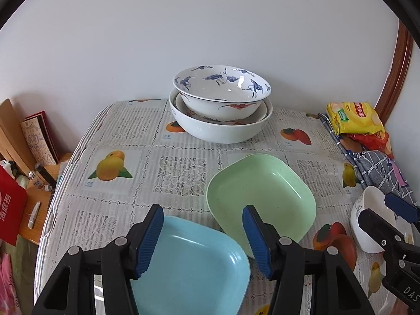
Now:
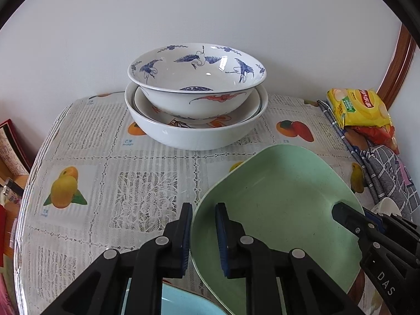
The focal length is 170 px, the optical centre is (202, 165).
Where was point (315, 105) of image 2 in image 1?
[316, 117]
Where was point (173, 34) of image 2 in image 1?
[202, 57]
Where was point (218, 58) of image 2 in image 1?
[237, 78]
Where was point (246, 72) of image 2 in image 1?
[257, 90]
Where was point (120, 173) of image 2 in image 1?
[161, 157]
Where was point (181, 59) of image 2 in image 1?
[208, 77]
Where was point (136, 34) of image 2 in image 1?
[173, 54]
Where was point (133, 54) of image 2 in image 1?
[169, 69]
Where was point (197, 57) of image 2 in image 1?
[221, 76]
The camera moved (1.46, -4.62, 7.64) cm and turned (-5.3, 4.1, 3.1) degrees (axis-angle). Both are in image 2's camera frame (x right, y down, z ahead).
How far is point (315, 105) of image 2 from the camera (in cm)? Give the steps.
Match in image 1: (316, 117)
Lens distortion: too large to triangulate
Estimated depth ≈ 34.8 cm
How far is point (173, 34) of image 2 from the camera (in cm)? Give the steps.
Match in image 1: (202, 57)
Lens distortion: too large to triangulate
Estimated depth ≈ 23.9 cm
